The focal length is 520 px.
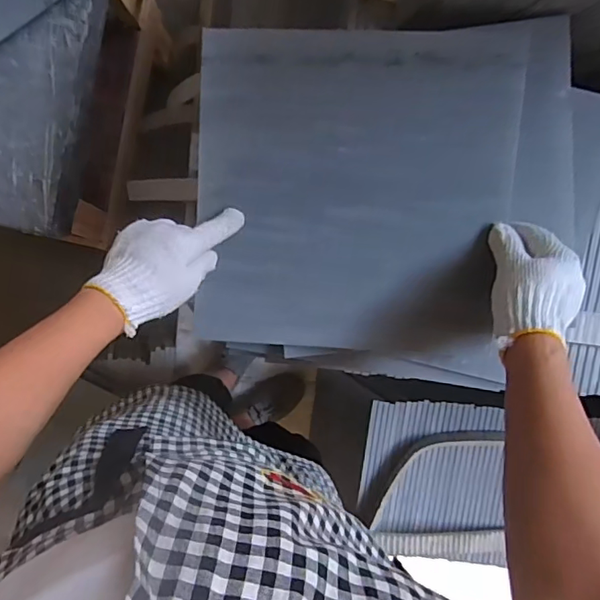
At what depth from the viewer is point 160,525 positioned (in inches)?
7.63

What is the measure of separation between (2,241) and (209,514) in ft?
3.92

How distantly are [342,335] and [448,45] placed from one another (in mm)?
292

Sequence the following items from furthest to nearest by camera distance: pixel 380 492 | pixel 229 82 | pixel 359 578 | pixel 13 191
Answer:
pixel 380 492, pixel 13 191, pixel 229 82, pixel 359 578

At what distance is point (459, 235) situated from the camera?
53.3 centimetres

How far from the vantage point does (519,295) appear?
0.46 m

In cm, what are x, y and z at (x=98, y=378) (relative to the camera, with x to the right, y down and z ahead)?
(-42.7, 16.5, 103.3)

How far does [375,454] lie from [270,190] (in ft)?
1.99

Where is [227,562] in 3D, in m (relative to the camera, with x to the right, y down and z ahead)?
(-0.028, 0.099, 0.187)

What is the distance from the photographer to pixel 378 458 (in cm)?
95.6

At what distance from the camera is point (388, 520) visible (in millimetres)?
959

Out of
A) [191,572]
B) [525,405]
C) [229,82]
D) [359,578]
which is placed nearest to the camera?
[191,572]

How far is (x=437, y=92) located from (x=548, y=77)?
0.11 meters

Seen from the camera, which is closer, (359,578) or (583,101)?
(359,578)

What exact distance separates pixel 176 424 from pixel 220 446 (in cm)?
11.3

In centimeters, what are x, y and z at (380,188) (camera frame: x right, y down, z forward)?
(7.6, -10.8, 52.7)

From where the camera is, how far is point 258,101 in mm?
509

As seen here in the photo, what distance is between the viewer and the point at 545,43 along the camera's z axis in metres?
0.54

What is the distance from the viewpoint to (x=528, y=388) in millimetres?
411

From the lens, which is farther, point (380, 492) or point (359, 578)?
point (380, 492)

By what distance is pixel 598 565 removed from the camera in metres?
0.32

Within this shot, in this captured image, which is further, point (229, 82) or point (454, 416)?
point (454, 416)

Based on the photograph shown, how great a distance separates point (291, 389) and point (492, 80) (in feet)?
2.64
